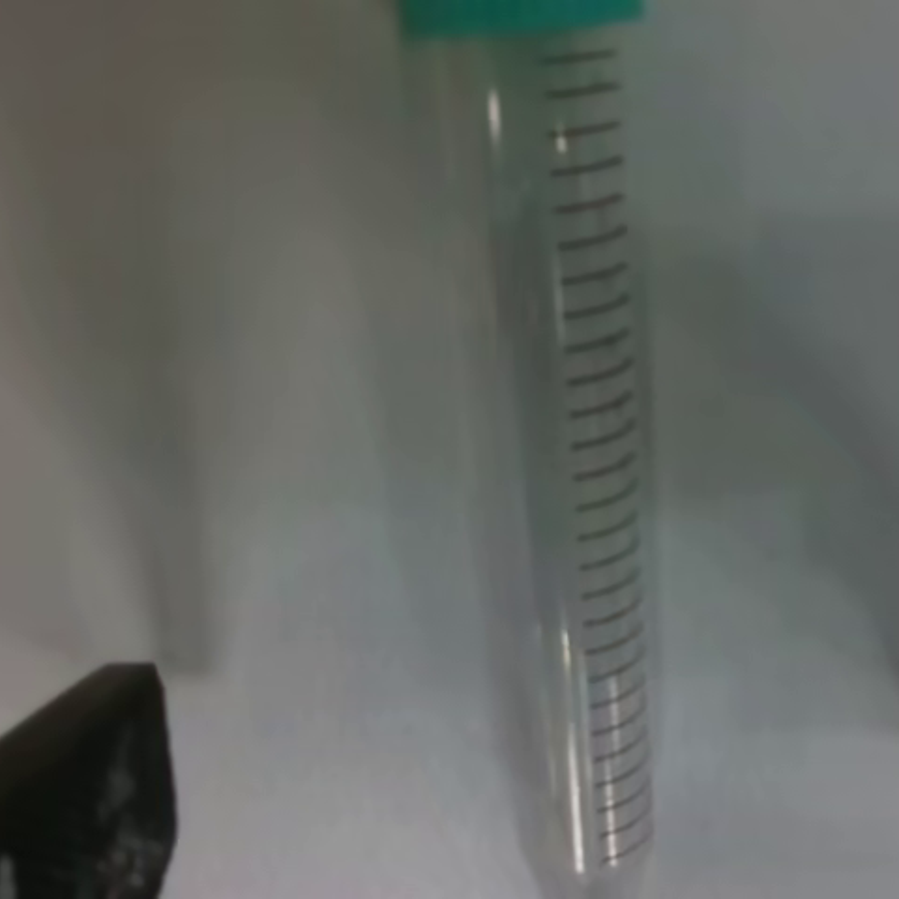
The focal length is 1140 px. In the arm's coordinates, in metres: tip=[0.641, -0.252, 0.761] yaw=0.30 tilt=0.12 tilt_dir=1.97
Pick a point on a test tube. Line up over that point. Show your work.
Test tube: pixel (566, 431)
Where the gripper would land: (559, 664)
Gap right in the picture ≈ 0.001 m
Gap up in the picture ≈ 0.029 m
Picture right, in the arm's axes = (cos(yaw), sin(yaw)) = (cos(0.30), sin(0.30)) = (0.955, 0.296)
Picture up, in the arm's axes = (-sin(yaw), cos(yaw)) = (-0.296, 0.955)
Move = gap right × picture right + gap up × picture up = 0.001 × (0.955, 0.296) + 0.029 × (-0.296, 0.955) = (-0.008, 0.028) m
New position = tip + move = (0.641, -0.252) + (-0.008, 0.028) = (0.633, -0.224) m
Length of the move = √((-0.008)² + 0.028²) = 0.029 m
Already lined up (within 0.02 m)? 0.029 ≥ 0.02, so no
